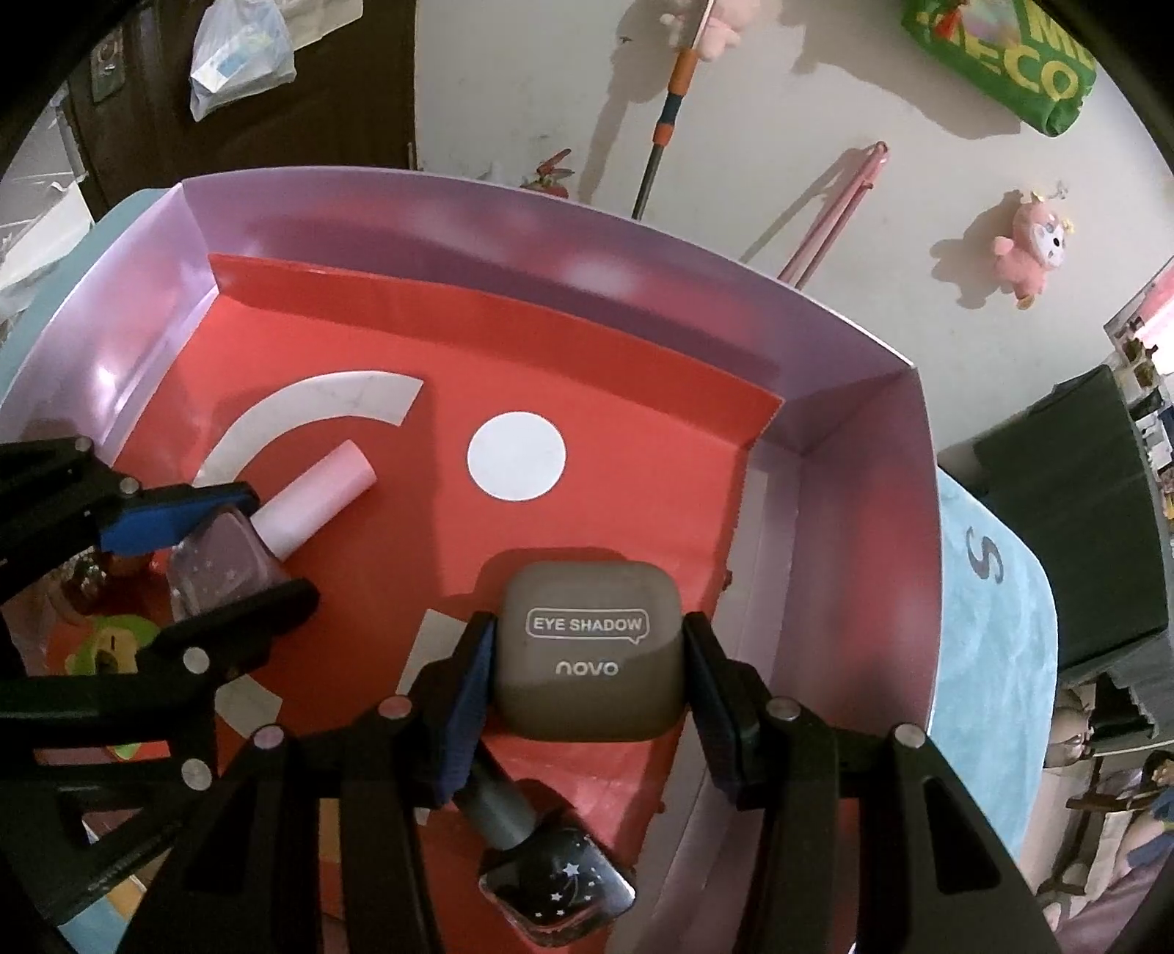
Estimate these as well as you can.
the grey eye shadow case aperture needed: 4.6 cm
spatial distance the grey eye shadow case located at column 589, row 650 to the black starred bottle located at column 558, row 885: 6.6 cm
